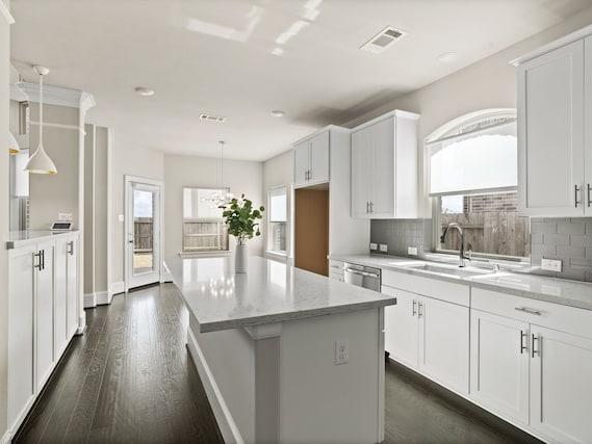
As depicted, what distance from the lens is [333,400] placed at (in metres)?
1.72

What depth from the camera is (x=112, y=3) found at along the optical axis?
7.50 feet

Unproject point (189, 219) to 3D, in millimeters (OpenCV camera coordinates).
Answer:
(-2382, -47, 7597)

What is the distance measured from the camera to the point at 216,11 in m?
2.37

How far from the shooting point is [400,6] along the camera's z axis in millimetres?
2274

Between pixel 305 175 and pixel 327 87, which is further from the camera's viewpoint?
pixel 305 175

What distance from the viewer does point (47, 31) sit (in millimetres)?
2638

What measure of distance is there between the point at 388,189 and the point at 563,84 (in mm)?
1754

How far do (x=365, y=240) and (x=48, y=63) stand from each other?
152 inches

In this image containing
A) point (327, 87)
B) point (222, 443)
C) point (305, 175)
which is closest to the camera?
point (222, 443)

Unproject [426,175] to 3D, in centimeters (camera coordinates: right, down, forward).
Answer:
(140, -50, 361)

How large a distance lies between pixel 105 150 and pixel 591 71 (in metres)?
5.91

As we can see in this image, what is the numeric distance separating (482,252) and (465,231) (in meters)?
0.27

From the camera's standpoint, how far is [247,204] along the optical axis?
2.41 meters

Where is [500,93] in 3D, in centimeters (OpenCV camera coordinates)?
(173, -109, 283)

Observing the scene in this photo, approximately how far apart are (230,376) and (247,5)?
2.39 meters

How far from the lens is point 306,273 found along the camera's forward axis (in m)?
2.51

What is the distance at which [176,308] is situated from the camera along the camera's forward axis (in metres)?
5.12

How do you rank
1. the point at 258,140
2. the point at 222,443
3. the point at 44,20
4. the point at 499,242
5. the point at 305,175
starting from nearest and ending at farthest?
the point at 222,443 < the point at 44,20 < the point at 499,242 < the point at 305,175 < the point at 258,140

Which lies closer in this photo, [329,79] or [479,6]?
[479,6]

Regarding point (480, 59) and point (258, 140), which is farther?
point (258, 140)

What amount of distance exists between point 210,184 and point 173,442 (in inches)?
247

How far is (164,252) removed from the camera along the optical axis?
7.31 metres
